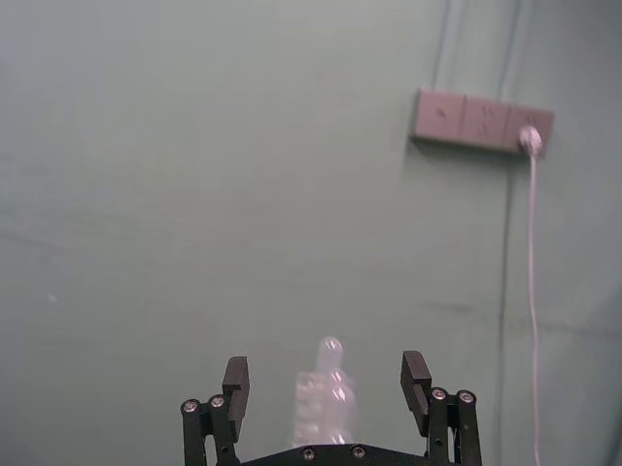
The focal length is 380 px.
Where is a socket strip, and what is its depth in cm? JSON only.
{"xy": [481, 120], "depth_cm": 69.2}
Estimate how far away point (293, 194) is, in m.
0.72
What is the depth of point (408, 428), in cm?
78.6
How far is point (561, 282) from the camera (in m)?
0.76
